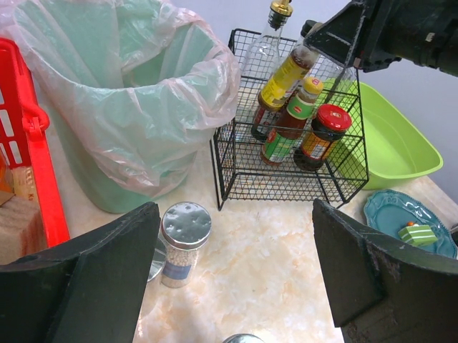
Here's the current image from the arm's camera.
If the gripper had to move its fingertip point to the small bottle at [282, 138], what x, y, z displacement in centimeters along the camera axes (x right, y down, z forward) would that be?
(9.1, -8.0, 36.8)
